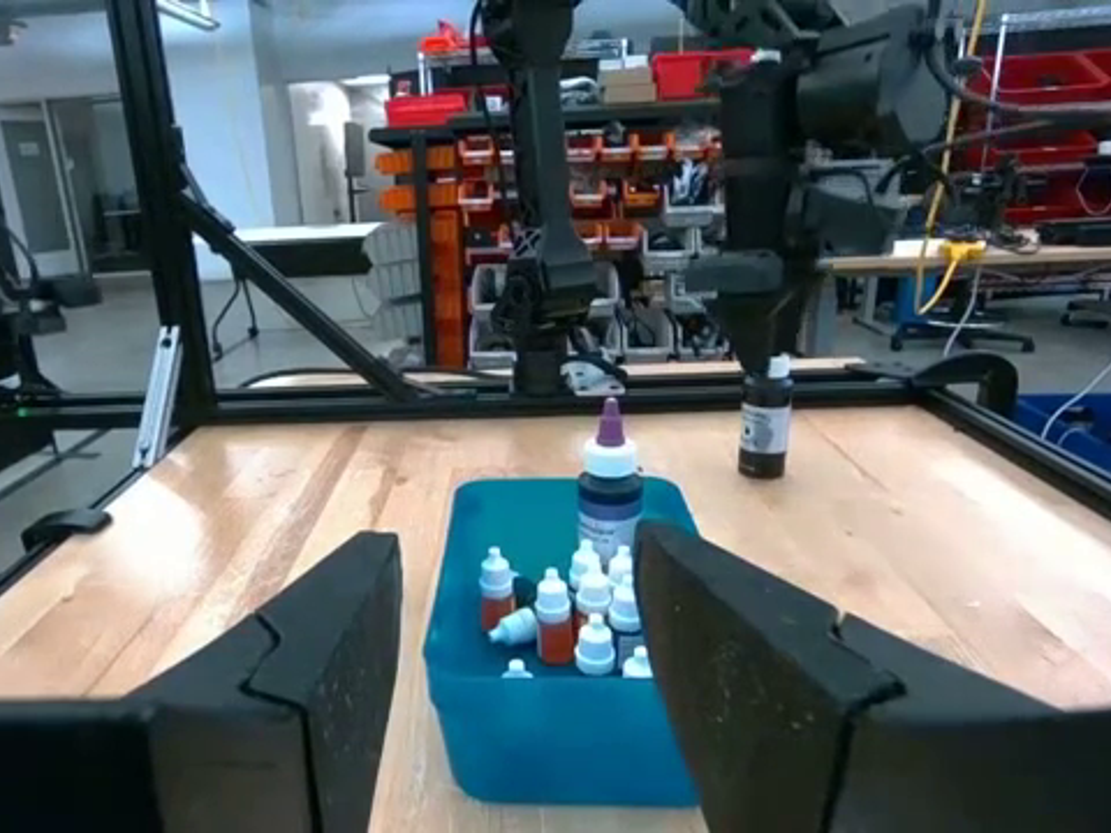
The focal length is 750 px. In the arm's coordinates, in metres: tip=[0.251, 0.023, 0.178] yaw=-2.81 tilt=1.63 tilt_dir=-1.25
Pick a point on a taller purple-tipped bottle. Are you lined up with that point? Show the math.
Taller purple-tipped bottle: pixel (612, 487)
Going straight down, the gripper lands: below the image
Gap right in the image ≈ 0.066 m
Gap up in the image ≈ 0.266 m
Image right, in the arm's axes = (cos(yaw), sin(yaw)) = (cos(-2.81), sin(-2.81)) = (-0.946, -0.326)
Image up, in the arm's axes = (-sin(yaw), cos(yaw)) = (0.326, -0.946)
Move = gap right · image right + gap up · image up = 0.066 · (-0.946, -0.326) + 0.266 · (0.326, -0.946) = (0.024, -0.273) m
Target = tip + move = (0.251, 0.023) + (0.024, -0.273) = (0.275, -0.250) m
Distance to move = √(0.024² + (-0.273)²) = 0.274 m
Lined up (within 0.02 m)? 0.274 ≥ 0.02, so no
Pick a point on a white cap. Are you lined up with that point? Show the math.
White cap: pixel (596, 639)
Going straight down, the gripper lands: below the image
Gap right in the image ≈ 0.047 m
Gap up in the image ≈ 0.211 m
Image right, in the arm's axes = (cos(yaw), sin(yaw)) = (cos(-2.81), sin(-2.81)) = (-0.946, -0.326)
Image up, in the arm's axes = (-sin(yaw), cos(yaw)) = (0.326, -0.946)
Move = gap right · image right + gap up · image up = 0.047 · (-0.946, -0.326) + 0.211 · (0.326, -0.946) = (0.024, -0.215) m
Target = tip + move = (0.251, 0.023) + (0.024, -0.215) = (0.275, -0.192) m
Distance to move = √(0.024² + (-0.215)²) = 0.216 m
Lined up (within 0.02 m)? 0.216 ≥ 0.02, so no
